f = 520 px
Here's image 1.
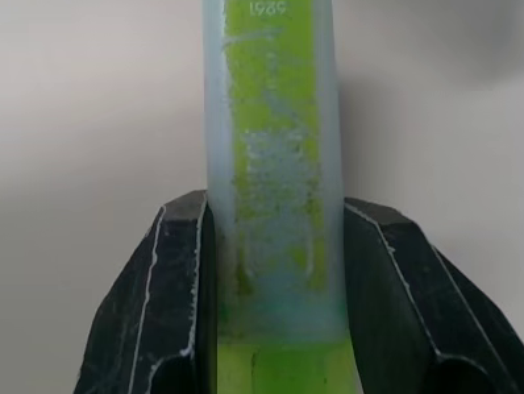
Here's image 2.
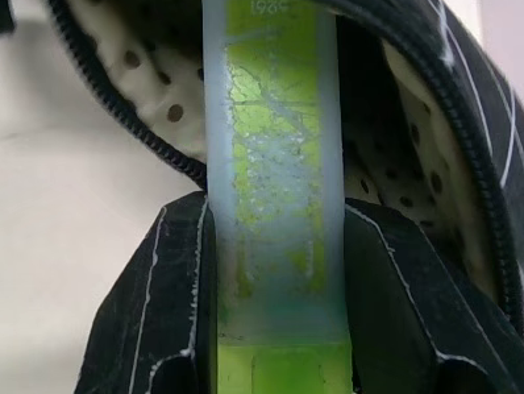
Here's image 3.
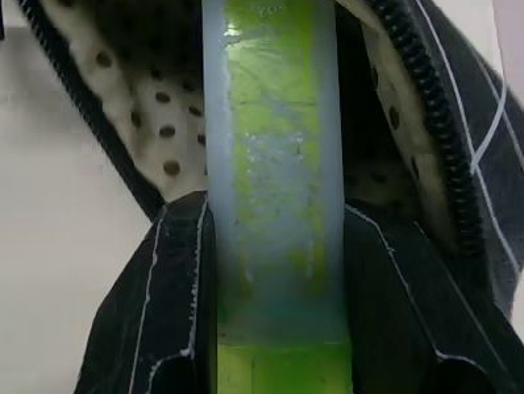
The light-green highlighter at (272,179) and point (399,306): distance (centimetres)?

2.9 cm

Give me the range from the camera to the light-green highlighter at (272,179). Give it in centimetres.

8.7 cm

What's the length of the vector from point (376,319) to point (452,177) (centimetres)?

2.3 cm

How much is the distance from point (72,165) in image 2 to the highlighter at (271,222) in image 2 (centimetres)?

8.2 cm

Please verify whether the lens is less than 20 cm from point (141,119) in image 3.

Yes

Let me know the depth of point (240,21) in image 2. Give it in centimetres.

8.9 cm

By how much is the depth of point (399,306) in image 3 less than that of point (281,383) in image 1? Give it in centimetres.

2.0 cm

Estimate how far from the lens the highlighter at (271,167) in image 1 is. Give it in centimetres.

8.7 cm

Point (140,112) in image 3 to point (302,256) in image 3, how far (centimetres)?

5.5 cm

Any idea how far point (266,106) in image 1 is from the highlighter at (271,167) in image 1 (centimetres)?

1.1 cm

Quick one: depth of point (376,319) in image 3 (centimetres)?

7.7 cm

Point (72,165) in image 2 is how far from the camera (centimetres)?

14.8 cm

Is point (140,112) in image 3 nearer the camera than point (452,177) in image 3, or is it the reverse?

Point (452,177) in image 3

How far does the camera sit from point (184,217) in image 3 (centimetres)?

8.2 cm

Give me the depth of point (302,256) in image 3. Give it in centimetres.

8.8 cm

